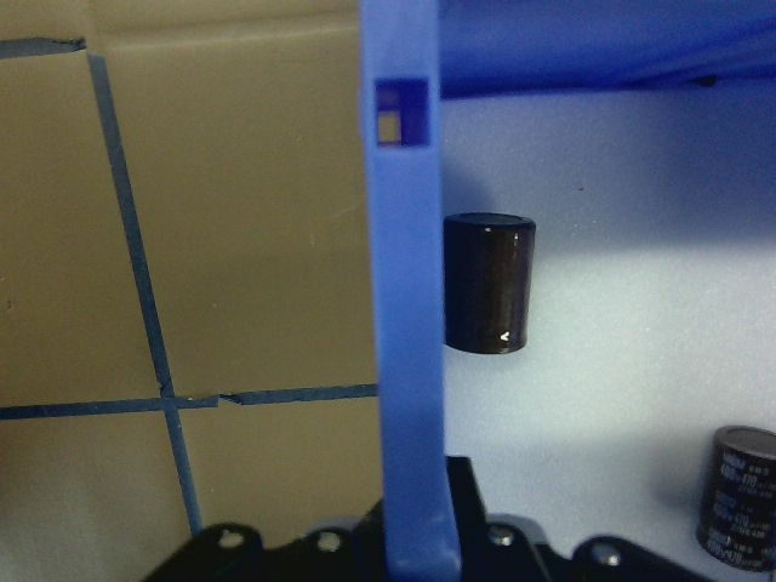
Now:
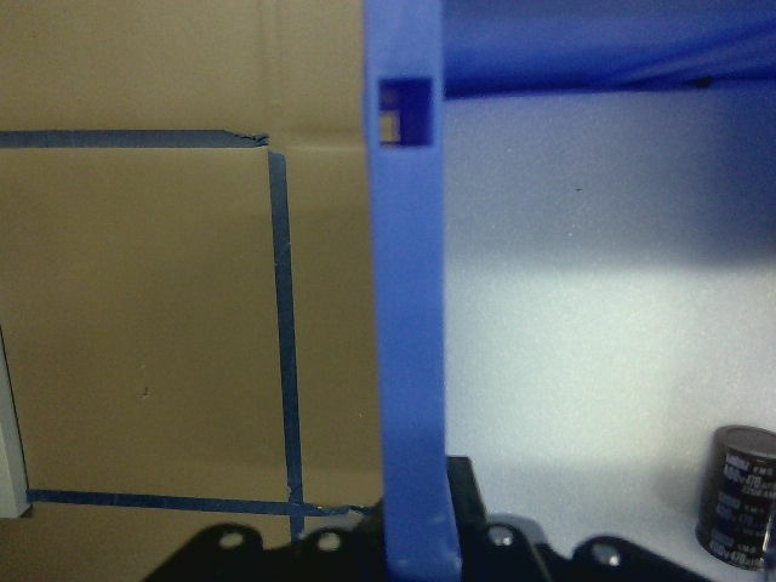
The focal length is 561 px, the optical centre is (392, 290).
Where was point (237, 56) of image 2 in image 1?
out of view
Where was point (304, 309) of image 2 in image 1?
[146, 208]
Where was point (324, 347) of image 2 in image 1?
[170, 244]
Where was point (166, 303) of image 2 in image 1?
[12, 215]
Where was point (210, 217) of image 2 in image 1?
[41, 125]
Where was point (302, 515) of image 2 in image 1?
[175, 409]
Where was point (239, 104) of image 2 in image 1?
[53, 9]
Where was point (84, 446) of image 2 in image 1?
out of view
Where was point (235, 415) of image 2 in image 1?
[97, 318]
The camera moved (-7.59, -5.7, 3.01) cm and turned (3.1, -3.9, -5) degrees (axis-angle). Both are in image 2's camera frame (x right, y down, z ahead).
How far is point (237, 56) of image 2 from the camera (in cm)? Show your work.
Match in image 1: out of view, so can't triangulate
Depth by eye ≈ 31.4 cm
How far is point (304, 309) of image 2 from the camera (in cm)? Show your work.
Match in image 1: (146, 208)
Lens distortion: small
Corrected for the turn = (146, 208) rotated by (-3.1, 3.9, 5) degrees = (198, 222)
Disparity in x = 198 - 304 = -106 px
Pixels from centre = 198 - 392 = -194 px
Depth = (focal length · move right - pixels from centre · move ahead) / disparity = (561 · (-7.59) - (-194) · 3.01) / (-106) = (-4257.99 - (-583.94)) / (-106) = -3674.05 / (-106) = 34.7 cm
